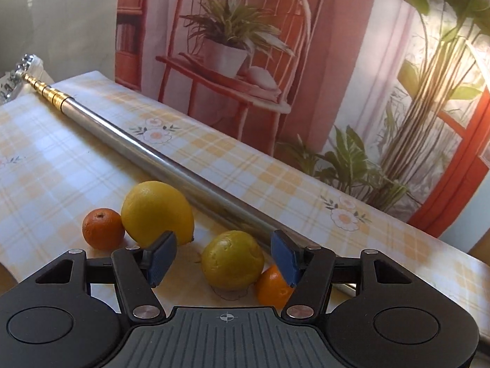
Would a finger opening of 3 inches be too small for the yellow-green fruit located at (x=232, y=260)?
No.

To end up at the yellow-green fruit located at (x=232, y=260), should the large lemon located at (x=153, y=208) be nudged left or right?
right

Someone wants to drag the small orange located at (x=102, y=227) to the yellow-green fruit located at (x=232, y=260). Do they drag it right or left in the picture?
right

